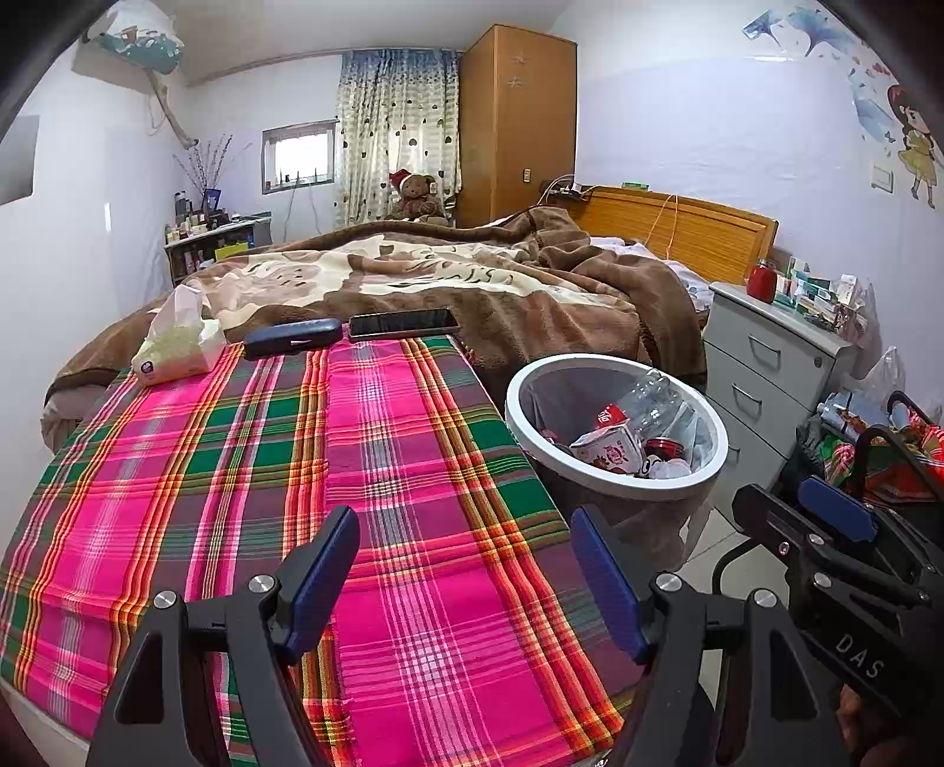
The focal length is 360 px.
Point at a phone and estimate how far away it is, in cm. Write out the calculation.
Pixel: (418, 323)
Edge pixels: (349, 329), (455, 320)
Apparent span = sqrt((455 - 349)^2 + (329 - 320)^2) = 106 px
Actual span ≈ 15.4 cm
Depth = focal length * actual span / apparent span = 360 * 15.4 / 106 = 52.3 cm
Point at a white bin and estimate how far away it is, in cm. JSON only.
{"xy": [559, 392], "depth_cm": 43.7}
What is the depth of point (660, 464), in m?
0.33
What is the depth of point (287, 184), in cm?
204.4
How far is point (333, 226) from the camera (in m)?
2.29
